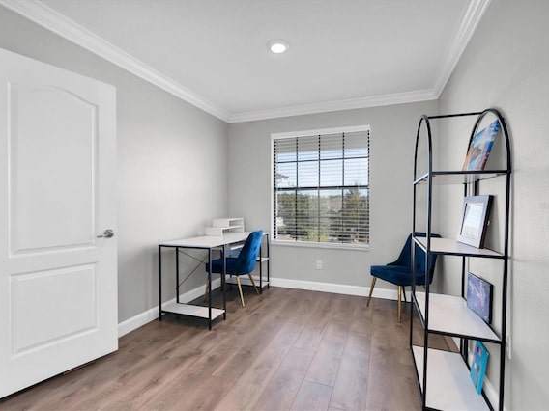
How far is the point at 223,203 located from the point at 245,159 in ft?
2.29

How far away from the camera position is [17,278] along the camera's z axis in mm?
1750

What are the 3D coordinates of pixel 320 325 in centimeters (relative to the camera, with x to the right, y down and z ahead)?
(44, 115, 289)

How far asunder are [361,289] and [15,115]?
12.0 feet

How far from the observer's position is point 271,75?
3024 millimetres

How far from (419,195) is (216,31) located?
8.91 ft

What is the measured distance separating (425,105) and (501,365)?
111 inches

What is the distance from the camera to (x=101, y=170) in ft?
7.03

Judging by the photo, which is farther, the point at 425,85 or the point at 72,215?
the point at 425,85

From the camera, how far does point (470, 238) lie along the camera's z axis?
5.99ft

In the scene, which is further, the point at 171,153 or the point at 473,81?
the point at 171,153

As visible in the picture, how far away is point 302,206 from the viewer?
4.14 metres

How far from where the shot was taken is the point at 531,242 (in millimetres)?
1336

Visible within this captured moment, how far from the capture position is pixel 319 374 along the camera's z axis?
206cm

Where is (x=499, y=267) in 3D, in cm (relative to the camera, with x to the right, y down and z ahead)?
(120, 33, 165)

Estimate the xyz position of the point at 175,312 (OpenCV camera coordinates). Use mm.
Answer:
(-976, 1050, 2939)

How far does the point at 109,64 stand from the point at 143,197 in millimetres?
1187

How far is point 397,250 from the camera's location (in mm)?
3639

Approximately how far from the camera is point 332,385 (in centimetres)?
195

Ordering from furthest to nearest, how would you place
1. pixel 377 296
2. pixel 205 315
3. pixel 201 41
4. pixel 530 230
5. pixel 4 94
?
pixel 377 296 > pixel 205 315 > pixel 201 41 > pixel 4 94 > pixel 530 230

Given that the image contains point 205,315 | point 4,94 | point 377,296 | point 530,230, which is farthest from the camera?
point 377,296

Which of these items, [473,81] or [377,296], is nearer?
[473,81]

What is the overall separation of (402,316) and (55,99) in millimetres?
3479
